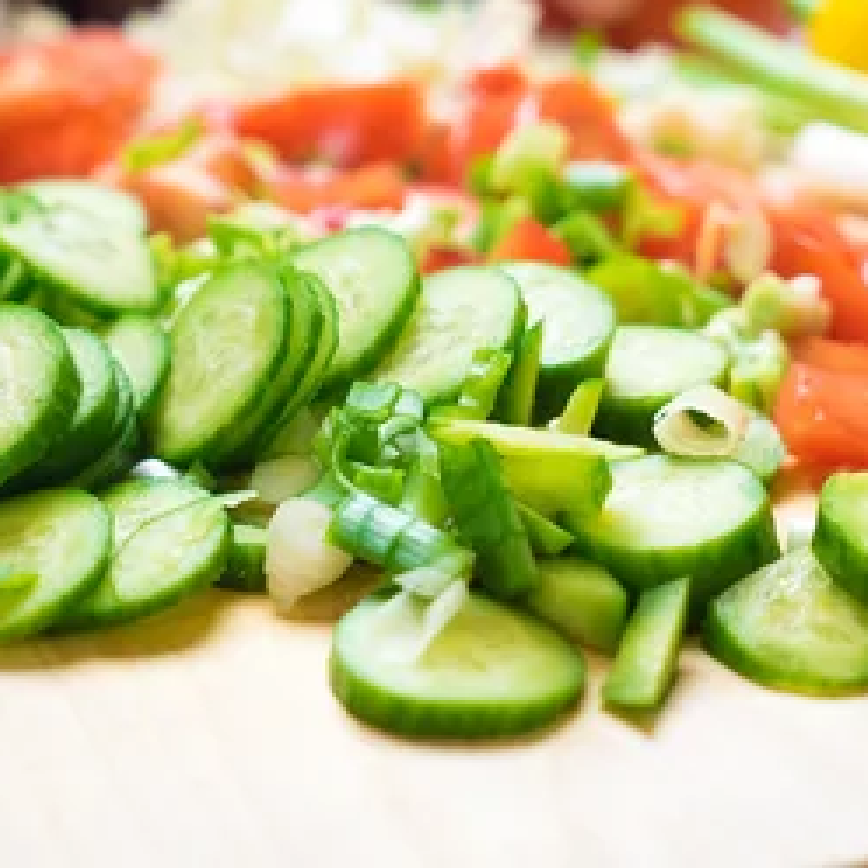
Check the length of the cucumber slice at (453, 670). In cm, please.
3.8 centimeters
